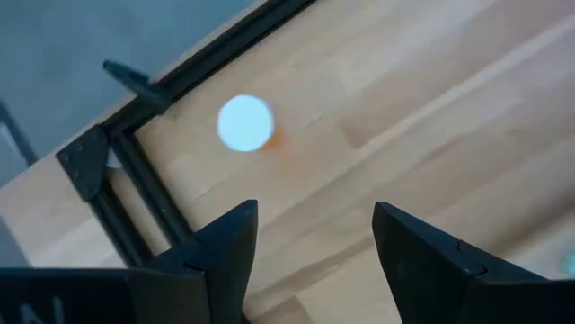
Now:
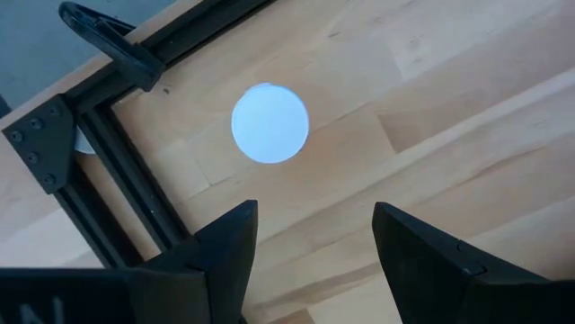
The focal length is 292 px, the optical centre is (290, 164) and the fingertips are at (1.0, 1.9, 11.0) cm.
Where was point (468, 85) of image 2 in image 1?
[403, 91]
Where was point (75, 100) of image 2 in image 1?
[109, 127]
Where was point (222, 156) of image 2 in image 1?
[218, 163]
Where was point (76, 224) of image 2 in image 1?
[105, 226]
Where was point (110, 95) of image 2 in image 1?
[134, 122]
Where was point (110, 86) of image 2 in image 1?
[135, 115]
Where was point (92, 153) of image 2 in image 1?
[119, 167]
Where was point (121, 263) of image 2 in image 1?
[140, 262]
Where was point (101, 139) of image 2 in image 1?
[126, 155]
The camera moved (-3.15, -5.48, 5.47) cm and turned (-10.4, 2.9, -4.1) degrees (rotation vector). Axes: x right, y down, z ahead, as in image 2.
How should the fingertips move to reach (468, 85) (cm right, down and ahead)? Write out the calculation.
In image 1: (403, 91)
Lens distortion: small
Without the rotation = (403, 91) rotated by (10.4, -2.9, 4.1) degrees = (400, 42)
Shift in x = 400 - 468 = -68 px
Pixels from centre = 400 - 290 = 110 px
Depth = (focal length * move right - pixels from centre * move ahead) / shift = (292 * (-3.15) - 110 * 5.47) / (-68) = (-919.8 - 601.7) / (-68) = -1521.5 / (-68) = 22.4 cm
Right of the camera ~ 13.9 cm
Down from the camera ~ -6.2 cm
Offset = (right, down, depth) - fingertips = (13.9, -6.2, 22.4) - (1.0, 1.9, 11.0) = (12.9, -8.1, 11.4) cm
If I closed now, would that point be between the fingertips? no
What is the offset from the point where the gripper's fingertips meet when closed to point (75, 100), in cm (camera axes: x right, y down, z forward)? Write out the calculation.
In image 1: (109, 127)
Lens distortion: small
Without the rotation = (109, 127) rotated by (10.4, -2.9, 4.1) degrees = (84, 54)
Shift in y = 54 - 100 = -46 px
Pixels from centre = 54 - 164 = -110 px
Depth = (focal length * move down - pixels from centre * move ahead) / shift = (292 * (-5.48) - (-110) * 5.47) / (-46) = (-1600.16 - (-601.7)) / (-46) = -998.46 / (-46) = 21.7 cm
Right of the camera ~ -16.2 cm
Down from the camera ~ -4.8 cm
Offset = (right, down, depth) - fingertips = (-16.2, -4.8, 21.7) - (1.0, 1.9, 11.0) = (-17.2, -6.7, 10.7) cm
If I closed now, would that point be between the fingertips? no
